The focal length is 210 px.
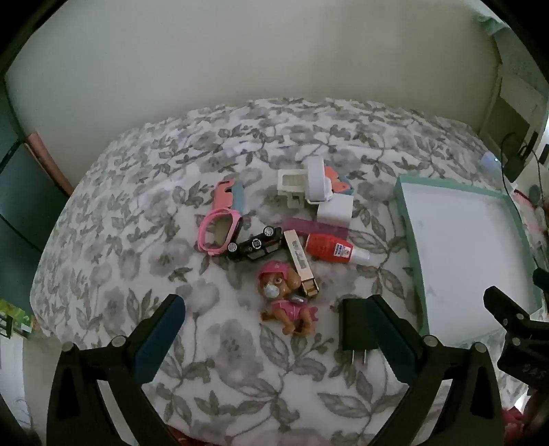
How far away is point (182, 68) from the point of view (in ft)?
1.46

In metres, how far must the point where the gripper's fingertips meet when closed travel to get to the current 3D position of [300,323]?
0.09

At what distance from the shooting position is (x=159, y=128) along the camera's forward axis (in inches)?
20.45

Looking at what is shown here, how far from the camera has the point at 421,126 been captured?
0.37 m

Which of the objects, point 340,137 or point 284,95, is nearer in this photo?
point 340,137

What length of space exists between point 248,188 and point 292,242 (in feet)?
0.43

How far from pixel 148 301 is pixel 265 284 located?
173mm

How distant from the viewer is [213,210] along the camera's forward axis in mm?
261

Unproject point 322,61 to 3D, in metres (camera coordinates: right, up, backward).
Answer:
(0.129, 0.463, -0.408)

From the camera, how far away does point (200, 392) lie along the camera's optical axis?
0.18 m

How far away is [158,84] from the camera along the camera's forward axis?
0.48 m

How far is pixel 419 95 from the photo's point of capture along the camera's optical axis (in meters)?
0.40

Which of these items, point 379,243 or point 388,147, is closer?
point 379,243

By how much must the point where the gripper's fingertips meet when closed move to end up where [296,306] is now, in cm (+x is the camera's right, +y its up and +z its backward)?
(2.3, -3.5, -6.8)

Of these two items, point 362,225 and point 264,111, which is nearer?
point 362,225

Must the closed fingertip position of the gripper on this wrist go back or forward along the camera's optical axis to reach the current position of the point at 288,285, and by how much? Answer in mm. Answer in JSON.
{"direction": "forward", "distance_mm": 76}

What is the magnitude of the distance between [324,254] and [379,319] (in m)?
0.15

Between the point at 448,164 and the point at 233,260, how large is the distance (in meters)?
0.44

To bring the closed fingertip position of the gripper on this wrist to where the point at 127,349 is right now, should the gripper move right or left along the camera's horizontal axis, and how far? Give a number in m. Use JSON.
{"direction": "left", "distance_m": 0.056}

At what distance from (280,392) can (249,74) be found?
68.4 centimetres

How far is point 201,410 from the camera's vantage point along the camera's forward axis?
164 mm

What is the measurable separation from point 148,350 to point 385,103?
668 mm

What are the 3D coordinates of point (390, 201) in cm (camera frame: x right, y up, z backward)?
(17.3, 5.0, -27.3)

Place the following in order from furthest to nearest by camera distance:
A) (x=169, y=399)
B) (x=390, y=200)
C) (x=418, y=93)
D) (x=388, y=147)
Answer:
(x=418, y=93) > (x=388, y=147) > (x=390, y=200) > (x=169, y=399)

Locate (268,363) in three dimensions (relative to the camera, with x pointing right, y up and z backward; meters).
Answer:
(-0.006, -0.133, -0.190)

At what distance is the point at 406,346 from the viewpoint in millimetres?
62

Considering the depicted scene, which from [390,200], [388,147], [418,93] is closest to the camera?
[390,200]
